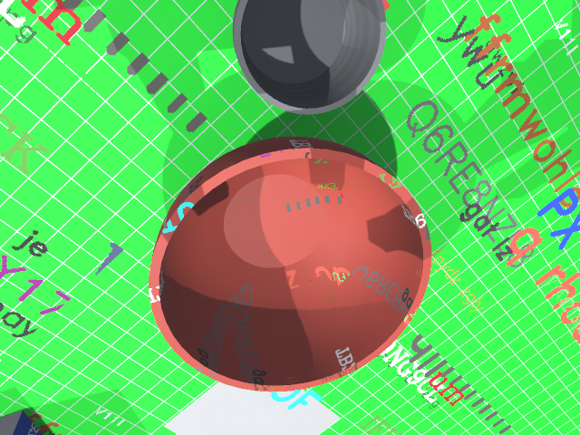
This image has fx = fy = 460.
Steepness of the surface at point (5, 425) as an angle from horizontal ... 90°
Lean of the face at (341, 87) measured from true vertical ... 3°
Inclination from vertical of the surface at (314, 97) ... 4°
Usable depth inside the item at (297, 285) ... 42mm
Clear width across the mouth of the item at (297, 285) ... 80mm
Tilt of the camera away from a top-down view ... 28°
